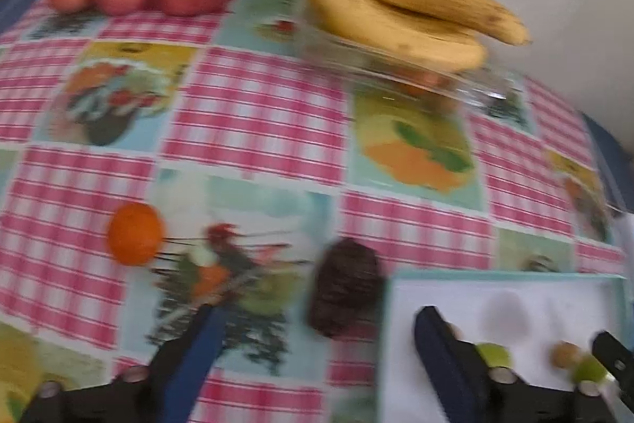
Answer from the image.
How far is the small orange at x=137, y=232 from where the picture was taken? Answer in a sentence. Seen from the camera, the small orange at x=137, y=232 lies at a depth of 15.1 cm.
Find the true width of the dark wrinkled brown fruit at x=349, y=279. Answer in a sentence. The true width of the dark wrinkled brown fruit at x=349, y=279 is 3.7 cm.
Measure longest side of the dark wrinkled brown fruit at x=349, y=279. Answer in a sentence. The span of the dark wrinkled brown fruit at x=349, y=279 along its longest direction is 5.2 cm.
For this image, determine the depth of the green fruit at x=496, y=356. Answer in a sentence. The range from the camera to the green fruit at x=496, y=356 is 15.8 cm.
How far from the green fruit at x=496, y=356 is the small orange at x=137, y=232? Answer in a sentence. From the small orange at x=137, y=232 to the green fruit at x=496, y=356 it is 21.2 cm.
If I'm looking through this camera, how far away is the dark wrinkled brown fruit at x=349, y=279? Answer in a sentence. Seen from the camera, the dark wrinkled brown fruit at x=349, y=279 lies at a depth of 16.5 cm.
